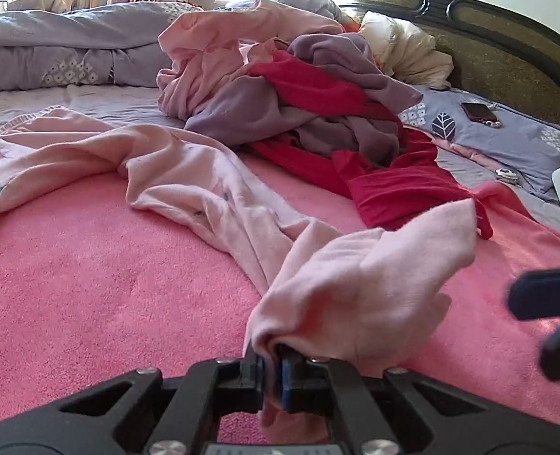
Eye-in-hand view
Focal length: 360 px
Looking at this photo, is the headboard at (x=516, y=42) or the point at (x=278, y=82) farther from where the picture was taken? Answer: headboard at (x=516, y=42)
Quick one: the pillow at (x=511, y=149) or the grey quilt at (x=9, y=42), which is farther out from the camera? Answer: pillow
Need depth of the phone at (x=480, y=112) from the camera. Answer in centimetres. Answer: 86.3
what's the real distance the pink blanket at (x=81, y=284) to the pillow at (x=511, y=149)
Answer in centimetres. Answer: 92.9
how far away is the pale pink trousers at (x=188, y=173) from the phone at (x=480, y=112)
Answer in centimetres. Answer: 88.6
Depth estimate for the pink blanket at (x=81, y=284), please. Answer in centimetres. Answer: 17.8
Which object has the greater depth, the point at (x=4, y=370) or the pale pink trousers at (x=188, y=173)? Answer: pale pink trousers at (x=188, y=173)
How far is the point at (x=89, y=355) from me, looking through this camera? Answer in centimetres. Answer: 13.7
